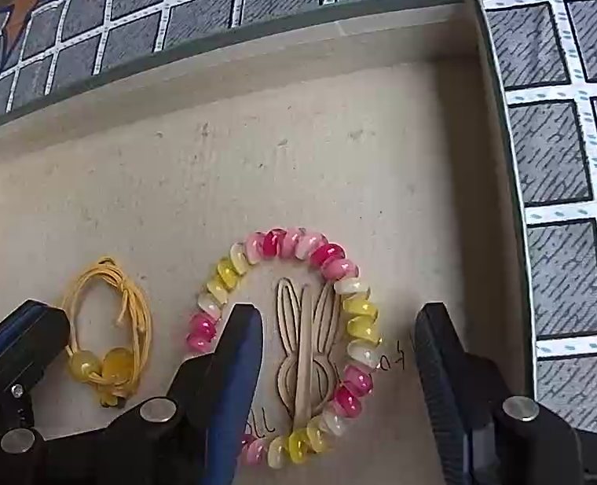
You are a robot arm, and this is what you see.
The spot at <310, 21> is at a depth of 5.4 inches.
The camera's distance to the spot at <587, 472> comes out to 2.6 inches.
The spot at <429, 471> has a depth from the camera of 4.9 inches.
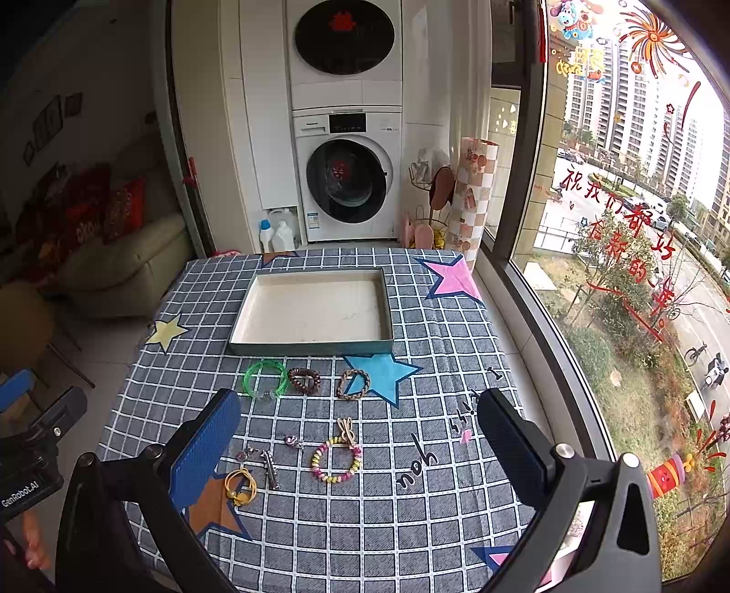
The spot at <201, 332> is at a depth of 20.7 inches.
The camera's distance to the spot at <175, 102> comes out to 33.0 inches.
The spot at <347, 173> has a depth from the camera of 53.7 inches.
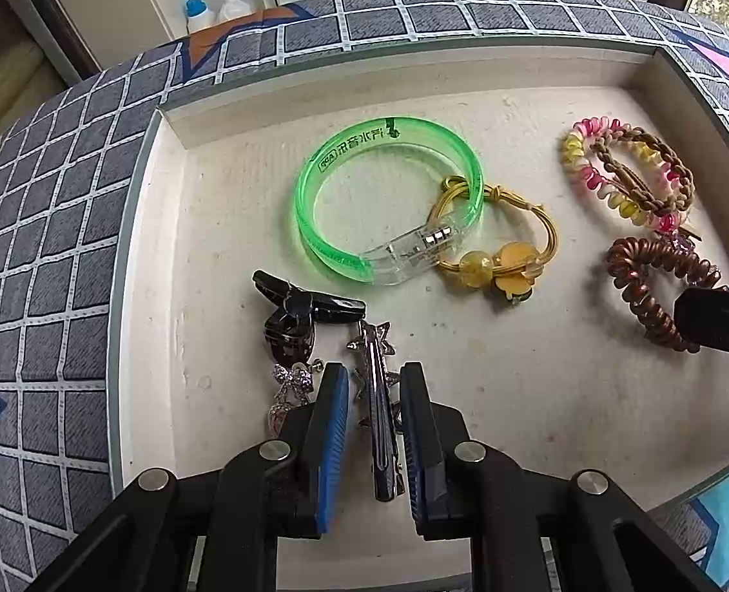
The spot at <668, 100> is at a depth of 6.2 inches.
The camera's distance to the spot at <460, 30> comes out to 8.3 inches.
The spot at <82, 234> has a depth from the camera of 7.4 inches.
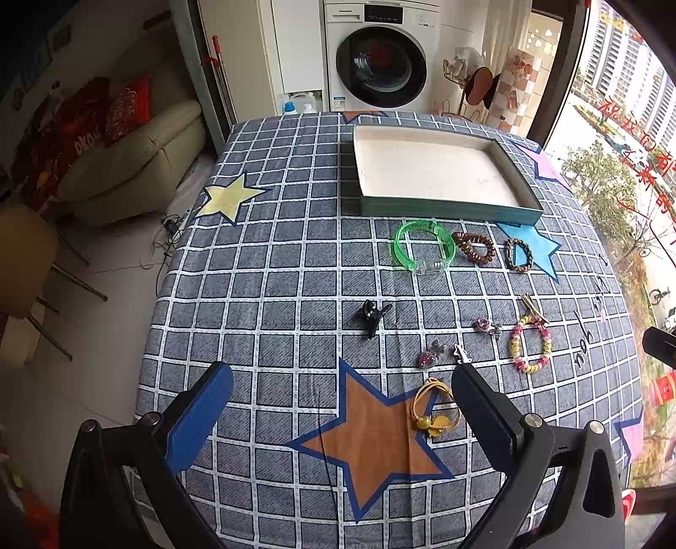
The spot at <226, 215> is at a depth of 13.7 inches.
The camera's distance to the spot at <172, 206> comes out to 45.0 inches.
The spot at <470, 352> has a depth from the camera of 9.6 inches.
